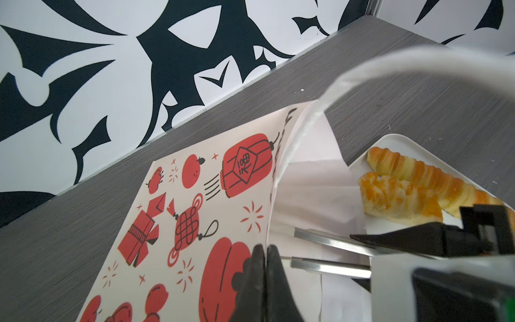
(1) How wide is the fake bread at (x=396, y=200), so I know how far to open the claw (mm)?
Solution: Roughly 61 mm.
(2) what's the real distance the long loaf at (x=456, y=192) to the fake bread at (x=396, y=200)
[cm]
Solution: Roughly 10.1 cm.
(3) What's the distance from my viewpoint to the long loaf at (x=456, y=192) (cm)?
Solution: Roughly 27.3 cm.
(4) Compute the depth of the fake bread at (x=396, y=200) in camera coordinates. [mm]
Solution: Roughly 264 mm.
